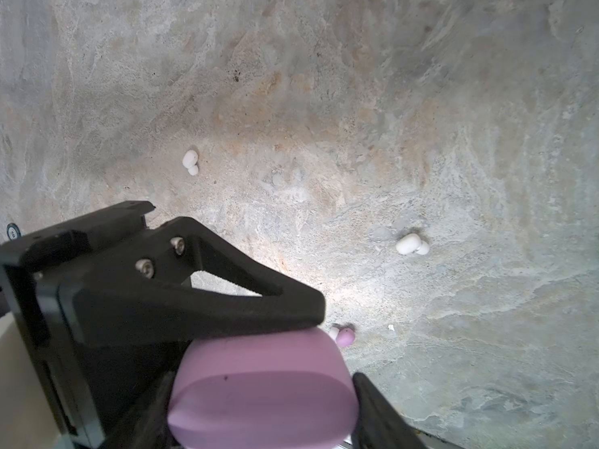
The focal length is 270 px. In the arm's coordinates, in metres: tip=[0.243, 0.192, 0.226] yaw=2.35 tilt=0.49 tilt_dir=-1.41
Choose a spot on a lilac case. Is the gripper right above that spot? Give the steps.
Lilac case: at (252, 374)
Going straight down, the gripper lands at: (260, 384)
Gap right in the picture ≈ 0.004 m
Gap up in the picture ≈ 0.016 m
Picture right, in the arm's axes = (cos(yaw), sin(yaw)) = (cos(2.35), sin(2.35)) = (-0.703, 0.711)
Picture up, in the arm's axes = (-sin(yaw), cos(yaw)) = (-0.711, -0.703)
Move = gap right × picture right + gap up × picture up = 0.004 × (-0.703, 0.711) + 0.016 × (-0.711, -0.703) = (-0.014, -0.008) m
Target = tip + move = (0.243, 0.192) + (-0.014, -0.008) = (0.229, 0.184) m
Distance to move = √((-0.014)² + (-0.008)²) = 0.016 m
Lined up (within 0.02 m)? 0.016 < 0.02, so yes
